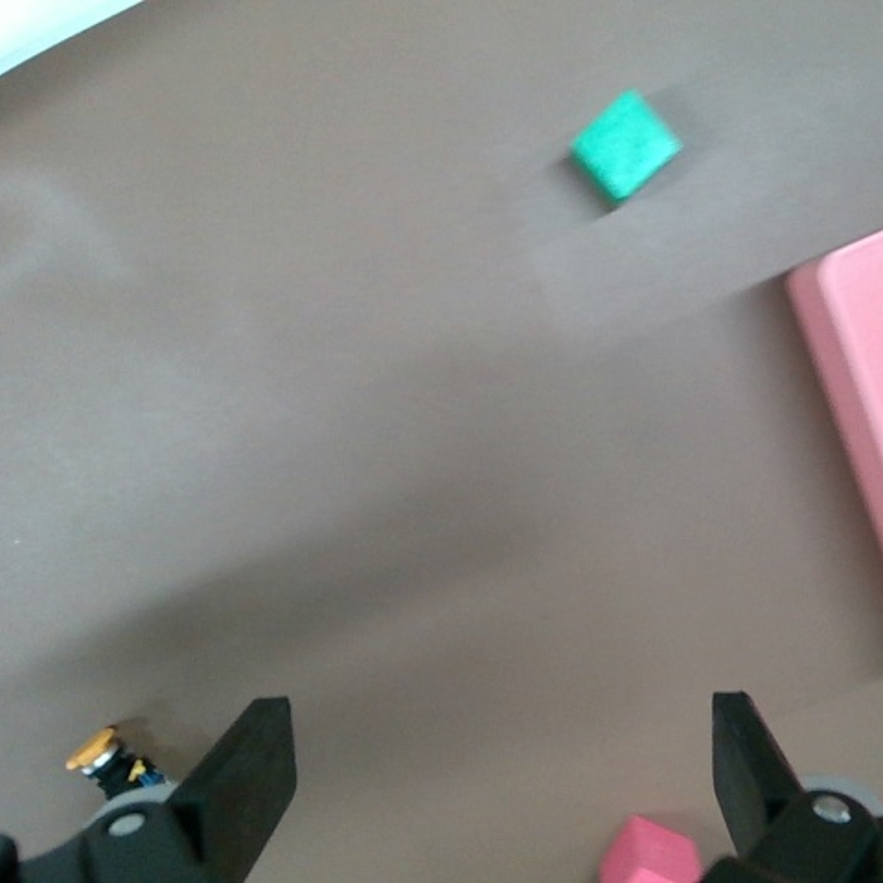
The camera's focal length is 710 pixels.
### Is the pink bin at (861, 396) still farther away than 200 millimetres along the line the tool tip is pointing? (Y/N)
Y.

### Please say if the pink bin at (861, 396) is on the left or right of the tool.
right

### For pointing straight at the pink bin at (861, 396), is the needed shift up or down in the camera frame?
up

